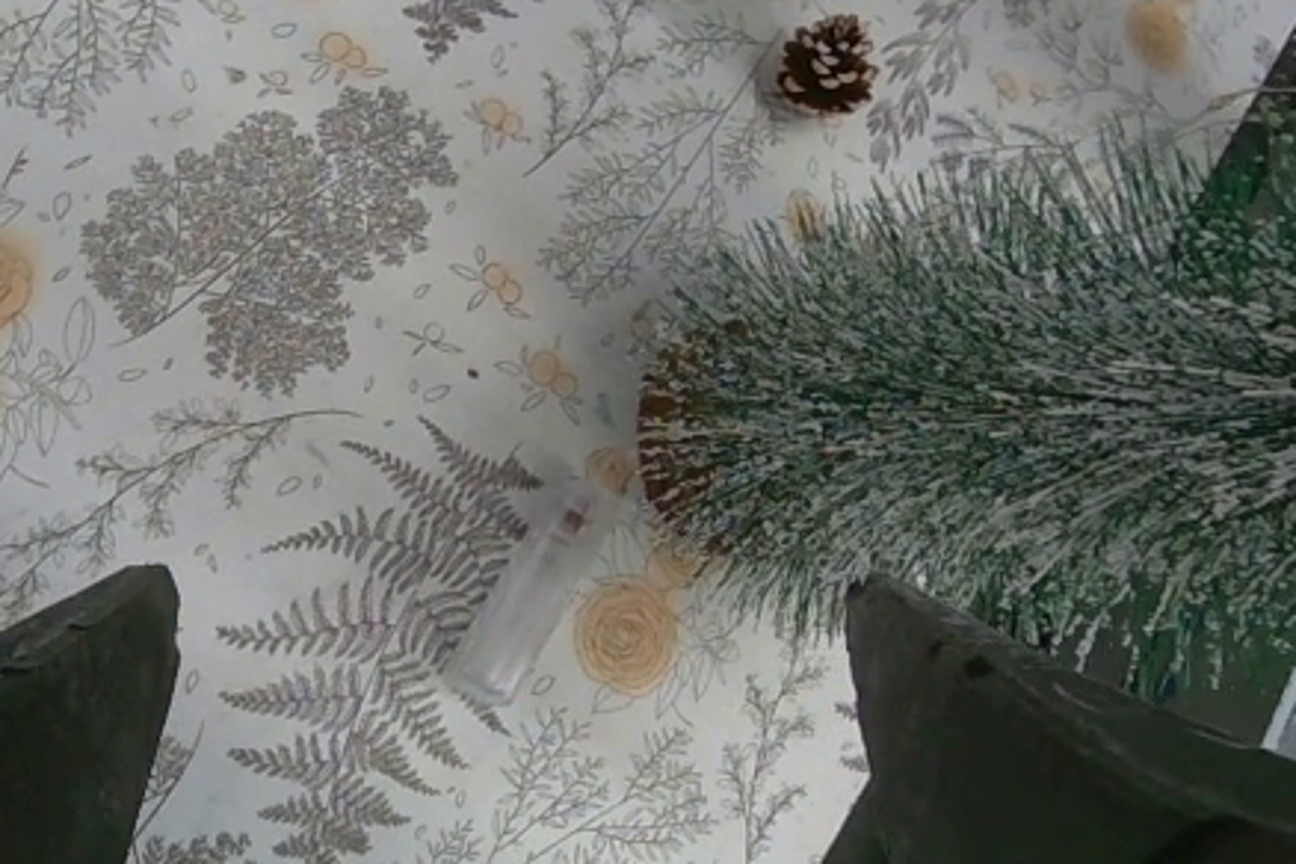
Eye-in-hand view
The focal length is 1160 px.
- Which side of centre would the tree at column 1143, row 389 appear on in a copy of this photo wrongly mirrored left-to-right twice, right or left?
- right
- Suppose the picture is rotated 270 degrees counterclockwise. Is the tree then in the bottom or top half?
- bottom
- If you scatter-plot the objects' pixel coordinates on matplotlib's default y-up axes without inverting them, which of the pine cone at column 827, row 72 or the tree is plotted lower?
- the pine cone
- Relative to the pine cone, does the tree belong to the background or the foreground of the shot?
- the foreground
